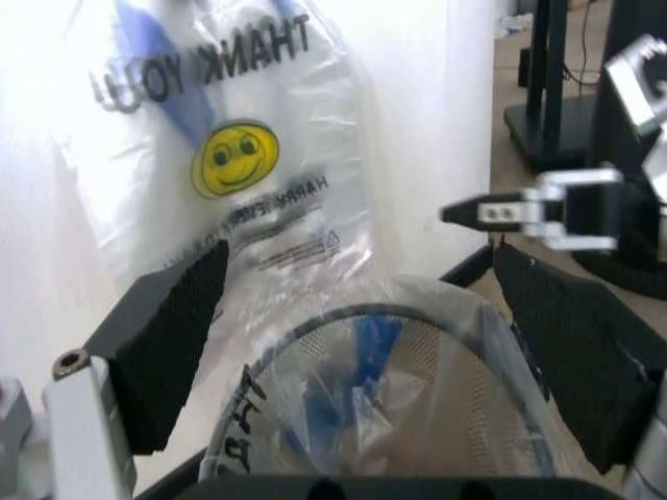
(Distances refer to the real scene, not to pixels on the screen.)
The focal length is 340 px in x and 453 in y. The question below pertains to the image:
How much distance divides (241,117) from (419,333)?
273 millimetres

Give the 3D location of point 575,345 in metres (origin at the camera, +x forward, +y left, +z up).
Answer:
(0.086, -0.062, -0.018)

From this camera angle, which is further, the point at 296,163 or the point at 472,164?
the point at 472,164

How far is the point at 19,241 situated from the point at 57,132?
4.63 inches

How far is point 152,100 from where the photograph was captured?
1.062ft

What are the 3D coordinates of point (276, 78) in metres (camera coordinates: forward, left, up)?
(0.398, 0.065, 0.153)

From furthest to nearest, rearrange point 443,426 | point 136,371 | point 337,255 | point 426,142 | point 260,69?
point 426,142, point 337,255, point 260,69, point 443,426, point 136,371

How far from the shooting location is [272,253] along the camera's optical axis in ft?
1.518

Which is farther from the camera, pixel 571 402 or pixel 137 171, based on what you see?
pixel 137 171

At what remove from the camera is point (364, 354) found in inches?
13.29

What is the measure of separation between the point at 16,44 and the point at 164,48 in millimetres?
125

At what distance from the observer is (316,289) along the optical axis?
19.27 inches

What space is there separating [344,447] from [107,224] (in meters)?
0.276

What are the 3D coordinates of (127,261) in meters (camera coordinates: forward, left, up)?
(0.321, 0.195, -0.007)

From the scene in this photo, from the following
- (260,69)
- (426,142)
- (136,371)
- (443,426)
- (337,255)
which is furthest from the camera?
(426,142)

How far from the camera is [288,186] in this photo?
439 millimetres

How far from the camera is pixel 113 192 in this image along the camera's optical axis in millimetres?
313

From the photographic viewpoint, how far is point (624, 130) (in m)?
0.590

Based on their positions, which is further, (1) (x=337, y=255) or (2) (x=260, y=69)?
(1) (x=337, y=255)

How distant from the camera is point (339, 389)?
336 millimetres

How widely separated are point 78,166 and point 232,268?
0.186 metres

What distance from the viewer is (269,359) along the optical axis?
30.8 centimetres
